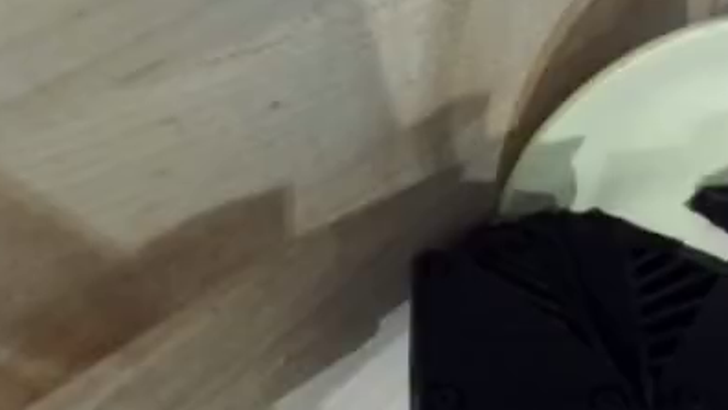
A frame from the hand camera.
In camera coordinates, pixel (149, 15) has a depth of 9.3 centimeters.
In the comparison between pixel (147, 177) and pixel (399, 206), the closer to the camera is pixel (147, 177).
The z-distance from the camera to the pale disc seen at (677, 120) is 18.7 centimeters.
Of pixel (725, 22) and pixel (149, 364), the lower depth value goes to pixel (149, 364).
